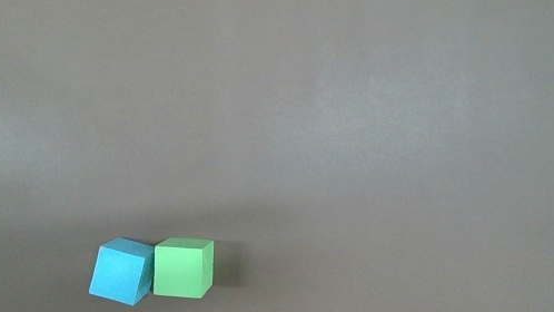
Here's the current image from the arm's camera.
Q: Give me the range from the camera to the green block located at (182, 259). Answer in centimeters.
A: 51.7 centimeters
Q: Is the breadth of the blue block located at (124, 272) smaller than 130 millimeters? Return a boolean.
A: true
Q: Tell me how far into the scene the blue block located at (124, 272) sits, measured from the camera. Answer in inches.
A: 20.6 inches
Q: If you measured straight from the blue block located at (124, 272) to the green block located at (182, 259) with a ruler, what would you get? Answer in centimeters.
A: 7.6 centimeters
